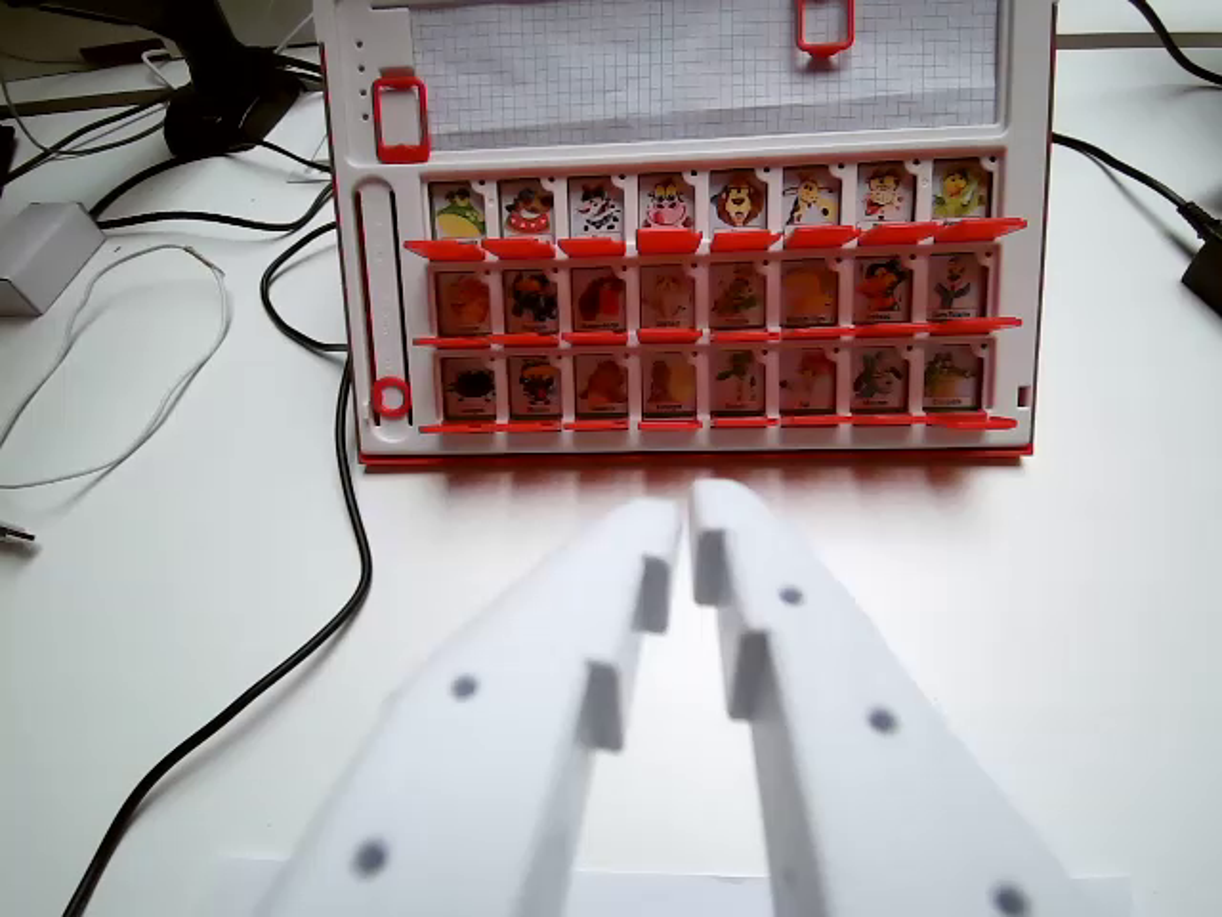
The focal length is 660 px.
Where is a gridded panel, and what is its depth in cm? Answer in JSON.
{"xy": [697, 67], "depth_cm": 28.1}
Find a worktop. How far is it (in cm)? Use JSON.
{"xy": [1070, 574], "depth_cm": 26.6}
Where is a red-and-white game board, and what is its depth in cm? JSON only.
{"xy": [688, 230], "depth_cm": 26.6}
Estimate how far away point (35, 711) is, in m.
0.254
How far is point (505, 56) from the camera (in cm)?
28.4
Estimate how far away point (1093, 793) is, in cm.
21.7
